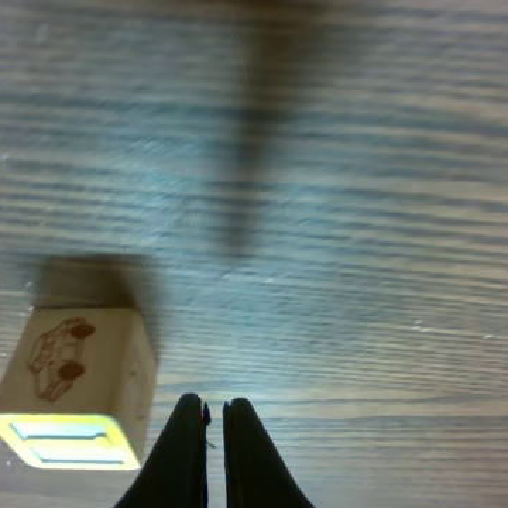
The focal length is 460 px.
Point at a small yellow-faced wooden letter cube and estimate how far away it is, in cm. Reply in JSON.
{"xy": [69, 407], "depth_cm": 10.1}
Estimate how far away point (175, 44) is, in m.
0.07
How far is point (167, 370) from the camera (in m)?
0.14
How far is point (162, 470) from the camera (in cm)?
6.4
